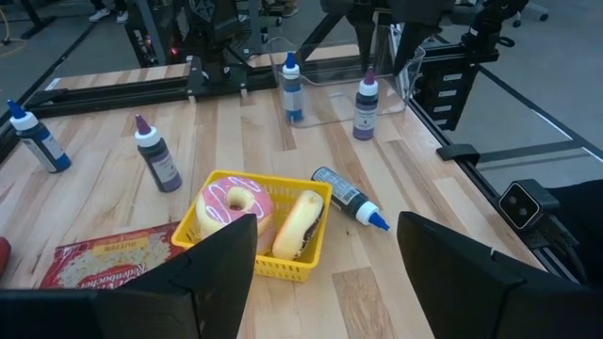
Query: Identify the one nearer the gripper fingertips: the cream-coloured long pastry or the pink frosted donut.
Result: The cream-coloured long pastry.
